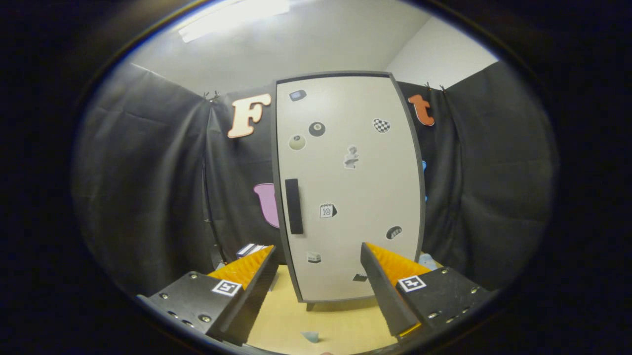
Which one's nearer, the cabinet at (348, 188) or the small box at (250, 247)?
the cabinet
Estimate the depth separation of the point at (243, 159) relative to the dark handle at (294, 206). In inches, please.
20 in
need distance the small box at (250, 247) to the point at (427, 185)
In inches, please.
42 in
